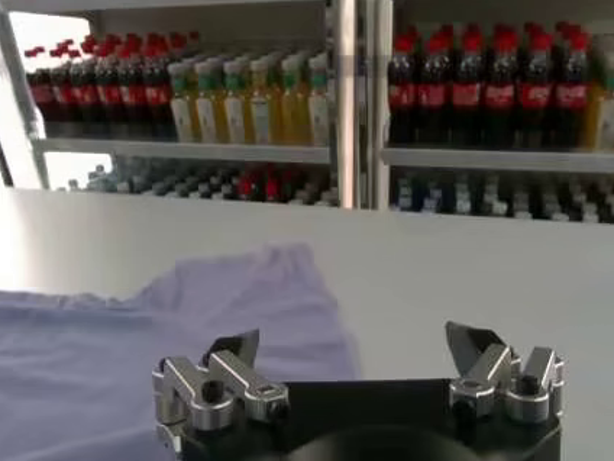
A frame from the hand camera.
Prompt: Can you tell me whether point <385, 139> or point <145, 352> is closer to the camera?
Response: Point <145, 352>, I think.

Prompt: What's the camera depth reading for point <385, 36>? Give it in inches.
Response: Roughly 41.5 in from the viewpoint.

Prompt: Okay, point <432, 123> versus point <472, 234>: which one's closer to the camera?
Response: Point <472, 234> is closer.

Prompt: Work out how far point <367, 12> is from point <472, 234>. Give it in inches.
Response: Somewhere around 24.7 in.

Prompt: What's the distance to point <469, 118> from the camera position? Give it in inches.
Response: Maybe 40.5 in.

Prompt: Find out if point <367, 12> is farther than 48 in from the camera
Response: nope

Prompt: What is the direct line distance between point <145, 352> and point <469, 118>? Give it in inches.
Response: It's about 34.4 in.

